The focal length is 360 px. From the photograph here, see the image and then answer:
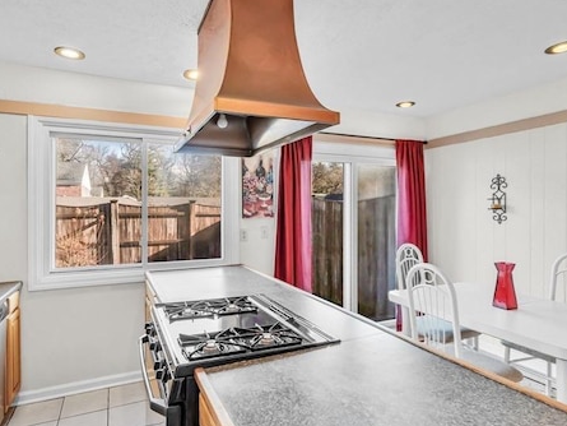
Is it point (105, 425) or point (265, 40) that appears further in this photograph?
point (105, 425)

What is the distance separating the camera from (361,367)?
1.15 m

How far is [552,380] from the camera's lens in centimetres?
260

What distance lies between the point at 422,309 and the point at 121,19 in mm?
2428

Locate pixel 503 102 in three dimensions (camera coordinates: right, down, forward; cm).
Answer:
(201, -101, 345)

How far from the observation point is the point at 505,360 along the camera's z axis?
103 inches

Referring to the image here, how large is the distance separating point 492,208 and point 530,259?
0.55 m

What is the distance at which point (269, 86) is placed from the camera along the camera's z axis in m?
1.45

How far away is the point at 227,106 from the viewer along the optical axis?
128cm

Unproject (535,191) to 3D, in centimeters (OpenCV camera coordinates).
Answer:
(215, -18, 323)

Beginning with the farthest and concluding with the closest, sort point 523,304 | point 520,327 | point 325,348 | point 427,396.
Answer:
point 523,304 > point 520,327 > point 325,348 > point 427,396

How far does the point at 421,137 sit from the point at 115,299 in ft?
11.8

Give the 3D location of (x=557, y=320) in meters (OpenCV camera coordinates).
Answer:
(1.53, 0.61, 2.13)

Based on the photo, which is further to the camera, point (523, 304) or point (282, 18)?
point (523, 304)

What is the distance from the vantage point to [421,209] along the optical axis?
13.5 ft

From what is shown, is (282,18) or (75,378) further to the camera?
(75,378)

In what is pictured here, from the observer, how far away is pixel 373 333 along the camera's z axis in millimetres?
1492

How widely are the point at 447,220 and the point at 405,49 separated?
2.22m

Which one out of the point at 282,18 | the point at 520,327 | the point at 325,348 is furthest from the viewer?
the point at 520,327

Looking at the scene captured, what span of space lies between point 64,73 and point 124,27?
946 mm

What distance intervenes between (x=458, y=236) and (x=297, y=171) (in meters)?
1.88

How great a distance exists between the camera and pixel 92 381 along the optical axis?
2.66 metres

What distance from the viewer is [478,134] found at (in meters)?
3.67
